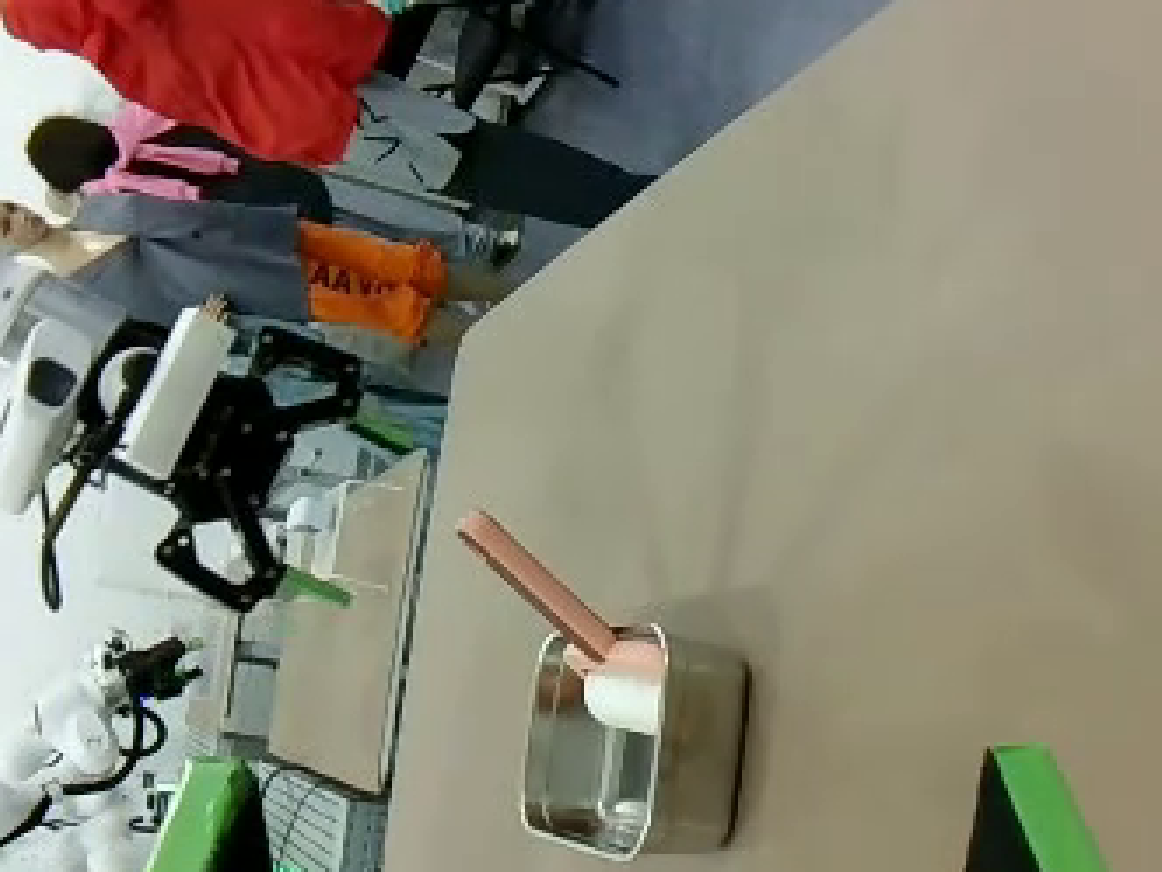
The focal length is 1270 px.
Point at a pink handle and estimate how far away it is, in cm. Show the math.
Pixel: (484, 537)
Edges: (467, 520), (606, 649)
Span in pixels = √((606 - 467)² + (649 - 520)²) = 190 px
Actual span ≈ 10.2 cm
Distance from the camera = focal length · actual span / span in pixels = 1270 · 10.2 / 190 = 68.2 cm
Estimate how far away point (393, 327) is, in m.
3.541
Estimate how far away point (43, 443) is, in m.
0.546
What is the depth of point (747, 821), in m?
0.634
